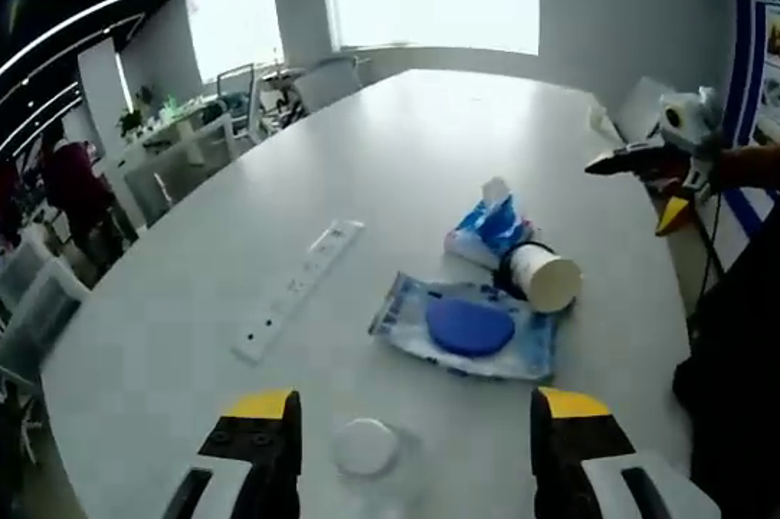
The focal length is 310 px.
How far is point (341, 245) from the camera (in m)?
0.516
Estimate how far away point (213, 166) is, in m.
0.881
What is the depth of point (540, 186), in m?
0.617
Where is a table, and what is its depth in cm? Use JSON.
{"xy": [173, 317], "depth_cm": 41.3}
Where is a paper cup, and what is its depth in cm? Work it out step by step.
Location: (544, 276)
Edges: (522, 292), (566, 258)
Apparent size = sqrt((566 - 522)^2 + (292 - 258)^2) = 56 px
Actual size ≈ 6.6 cm
Distance from the camera = focal length * actual size / apparent size = 310 * 6.6 / 56 = 36.5 cm
